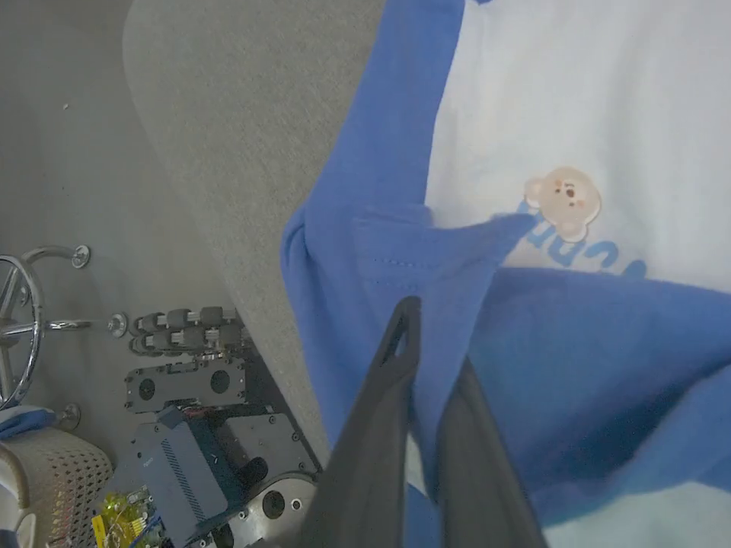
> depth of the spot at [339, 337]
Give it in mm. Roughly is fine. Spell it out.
one hundred forty-two millimetres
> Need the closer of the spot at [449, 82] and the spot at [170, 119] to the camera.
the spot at [449, 82]
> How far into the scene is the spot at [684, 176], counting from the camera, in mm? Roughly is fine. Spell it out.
one hundred four millimetres
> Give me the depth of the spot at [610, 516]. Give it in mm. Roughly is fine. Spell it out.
one hundred seven millimetres
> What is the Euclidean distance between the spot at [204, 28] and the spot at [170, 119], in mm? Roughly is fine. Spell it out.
fifty-four millimetres
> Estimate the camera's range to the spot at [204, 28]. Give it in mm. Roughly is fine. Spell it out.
two hundred fifteen millimetres
